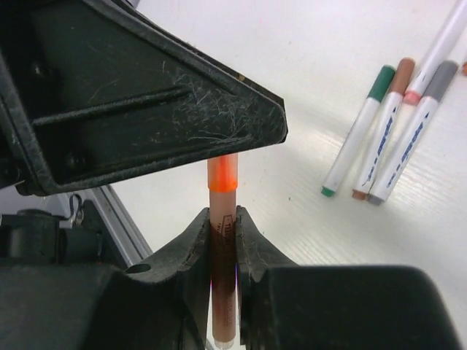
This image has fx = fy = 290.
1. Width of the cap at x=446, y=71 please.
0.5 inches
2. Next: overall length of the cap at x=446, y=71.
1.2 inches
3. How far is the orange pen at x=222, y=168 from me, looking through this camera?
4.6 inches
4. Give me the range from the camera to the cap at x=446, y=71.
8.4 inches
